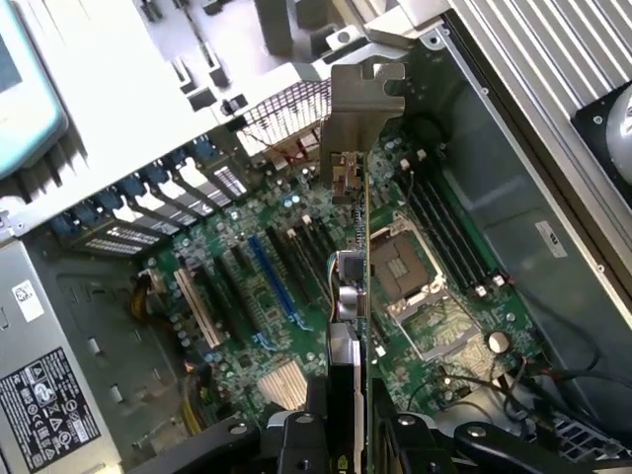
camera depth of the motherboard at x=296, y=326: 0.396 metres
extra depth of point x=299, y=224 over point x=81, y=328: 0.111 metres
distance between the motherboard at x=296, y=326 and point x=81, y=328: 0.193 metres
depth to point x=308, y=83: 0.280 metres
